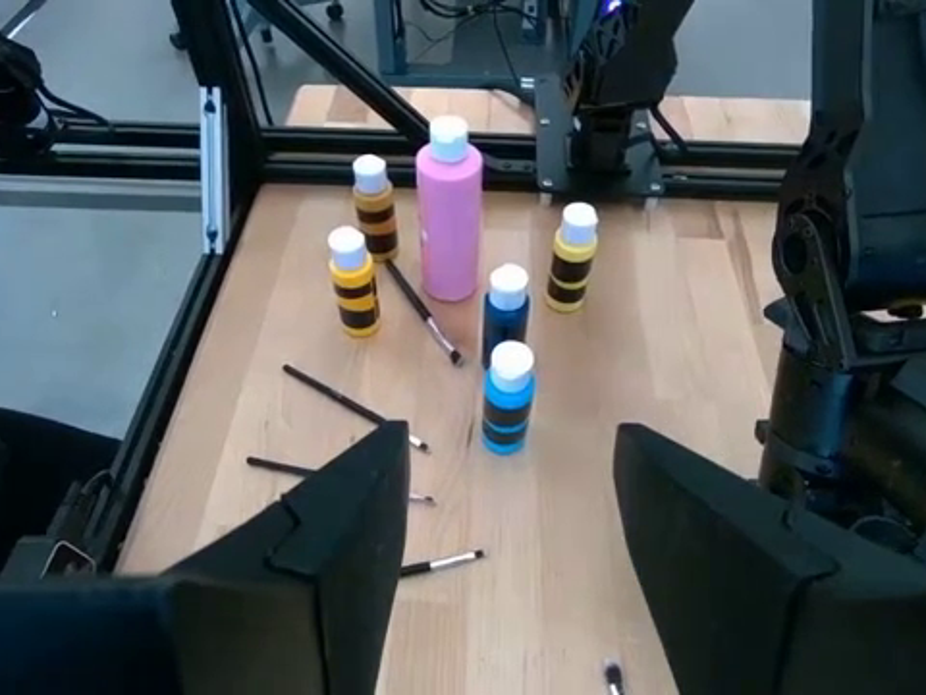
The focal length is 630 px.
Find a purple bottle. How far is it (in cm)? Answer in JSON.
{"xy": [448, 157], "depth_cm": 45.3}
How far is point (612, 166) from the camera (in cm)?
62.7
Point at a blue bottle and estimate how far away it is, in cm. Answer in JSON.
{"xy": [508, 377], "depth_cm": 39.9}
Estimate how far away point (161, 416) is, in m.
0.486
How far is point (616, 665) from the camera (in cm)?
37.7
